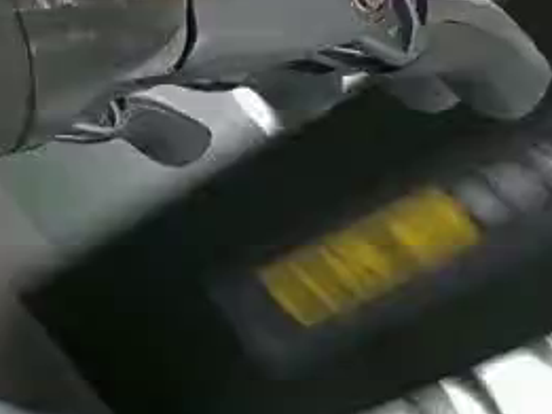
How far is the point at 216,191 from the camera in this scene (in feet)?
1.29

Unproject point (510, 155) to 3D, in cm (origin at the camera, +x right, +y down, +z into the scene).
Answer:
(9.1, -2.0, 35.1)

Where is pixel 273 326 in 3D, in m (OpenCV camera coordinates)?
(-0.001, 0.055, 0.409)

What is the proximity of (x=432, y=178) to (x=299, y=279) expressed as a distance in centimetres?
7.5

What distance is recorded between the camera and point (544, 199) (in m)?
0.35

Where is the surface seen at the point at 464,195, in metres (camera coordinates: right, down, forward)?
(0.076, -0.004, 0.362)

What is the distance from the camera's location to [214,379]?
16.90 inches

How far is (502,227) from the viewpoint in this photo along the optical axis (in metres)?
0.36

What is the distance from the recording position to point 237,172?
387 mm

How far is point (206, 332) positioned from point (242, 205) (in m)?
0.07

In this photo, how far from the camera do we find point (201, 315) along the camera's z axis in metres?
0.42

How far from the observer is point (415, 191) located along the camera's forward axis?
1.203 feet

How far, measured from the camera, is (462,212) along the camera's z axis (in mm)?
365

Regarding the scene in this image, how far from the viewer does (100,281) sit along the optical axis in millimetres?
427
